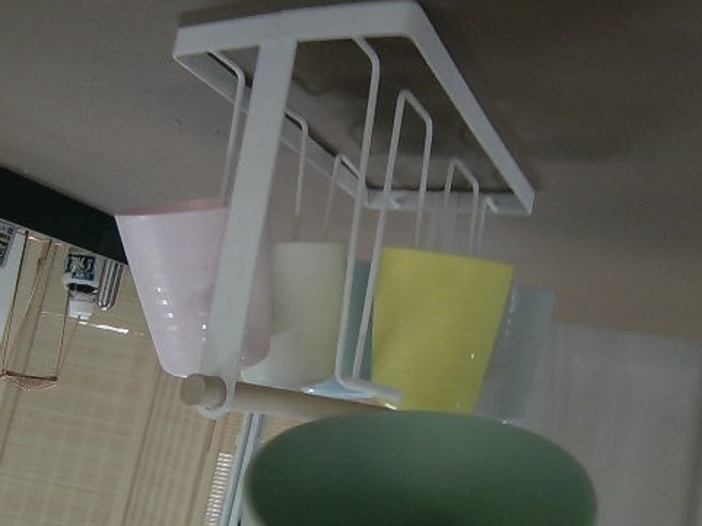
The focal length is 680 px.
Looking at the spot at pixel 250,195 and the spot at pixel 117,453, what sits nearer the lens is the spot at pixel 250,195.
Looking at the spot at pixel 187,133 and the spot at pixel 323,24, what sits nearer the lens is the spot at pixel 323,24.
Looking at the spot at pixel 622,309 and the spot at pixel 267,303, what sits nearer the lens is the spot at pixel 267,303.
